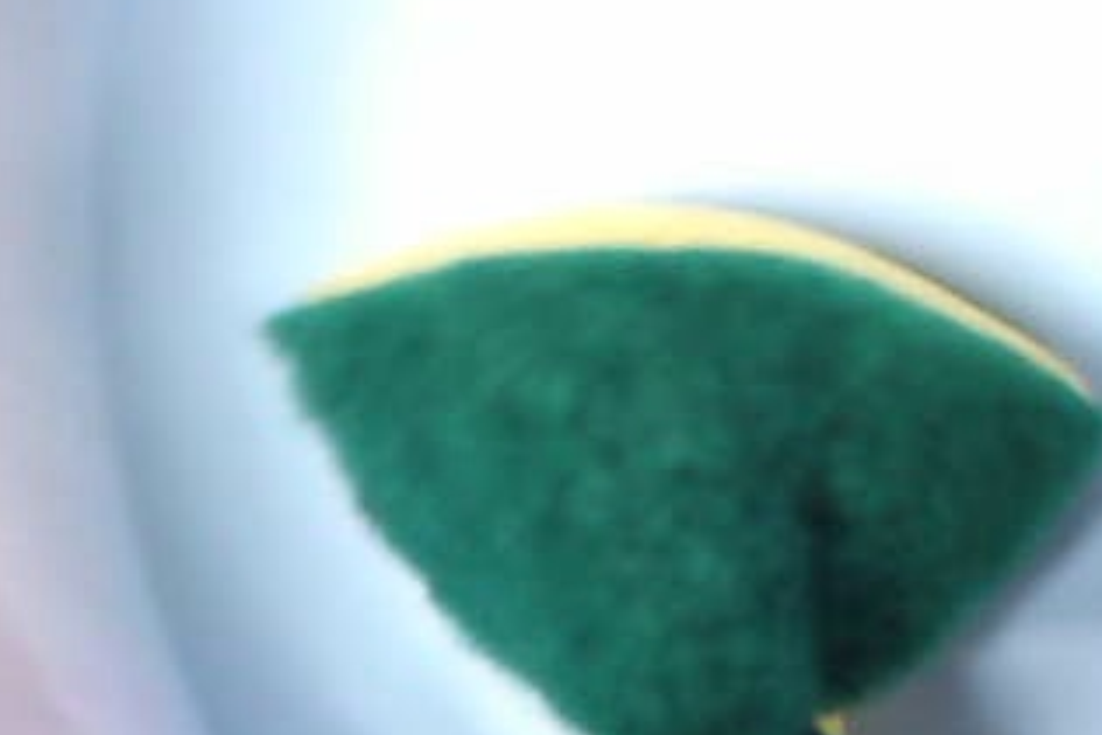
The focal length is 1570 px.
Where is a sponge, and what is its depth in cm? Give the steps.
Position in the image: (704, 460)
Edges: (473, 634), (828, 239)
Span in the image = √((828 - 473)² + (634 - 239)²) = 531 px
Real span ≈ 5.3 cm
Depth = focal length · real span / span in the image = 1570 · 5.3 / 531 = 15.7 cm
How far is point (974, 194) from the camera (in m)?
0.162
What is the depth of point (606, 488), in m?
0.146
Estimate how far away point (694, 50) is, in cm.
16.1
